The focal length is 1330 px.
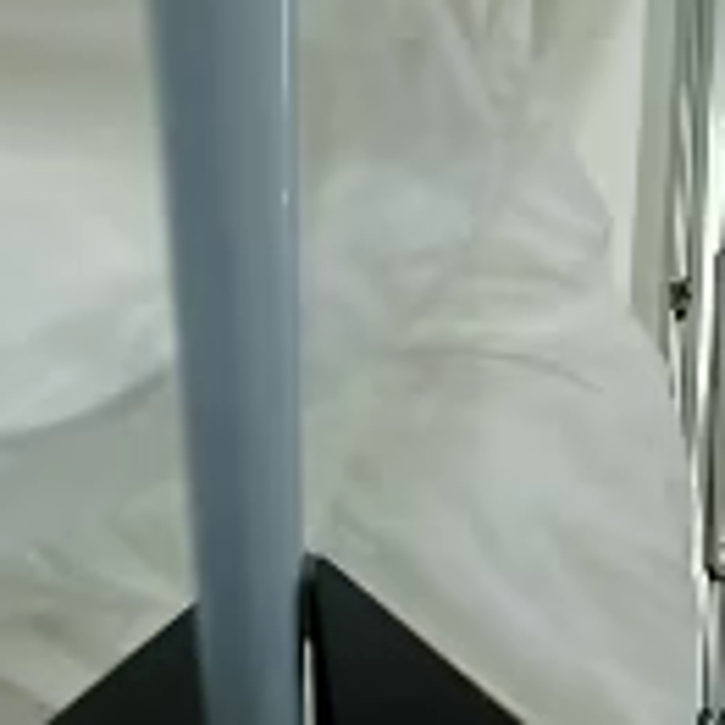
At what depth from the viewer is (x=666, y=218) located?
403 mm

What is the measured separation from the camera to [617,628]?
276 mm

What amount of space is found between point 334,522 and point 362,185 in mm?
77

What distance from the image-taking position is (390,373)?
0.913ft

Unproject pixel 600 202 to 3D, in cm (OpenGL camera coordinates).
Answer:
(5.8, 3.9, -33.3)

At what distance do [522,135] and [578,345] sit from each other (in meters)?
0.06

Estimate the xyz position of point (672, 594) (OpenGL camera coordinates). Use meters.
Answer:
(0.065, -0.049, -0.284)

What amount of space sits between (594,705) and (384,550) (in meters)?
0.06

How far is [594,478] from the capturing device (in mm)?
286

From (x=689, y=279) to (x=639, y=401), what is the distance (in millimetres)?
106

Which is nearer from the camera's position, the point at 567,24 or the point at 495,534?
the point at 495,534

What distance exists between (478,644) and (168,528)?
67mm

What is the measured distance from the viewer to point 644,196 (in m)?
0.40

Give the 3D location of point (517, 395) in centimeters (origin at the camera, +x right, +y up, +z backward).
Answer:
(3.3, -0.7, -28.8)

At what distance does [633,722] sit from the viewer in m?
0.28

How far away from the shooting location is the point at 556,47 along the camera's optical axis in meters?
0.40

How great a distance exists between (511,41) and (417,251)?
7.4 cm

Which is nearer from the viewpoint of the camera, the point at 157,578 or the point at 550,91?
the point at 157,578

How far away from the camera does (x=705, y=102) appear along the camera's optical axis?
1.364 ft

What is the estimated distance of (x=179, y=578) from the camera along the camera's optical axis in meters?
0.24
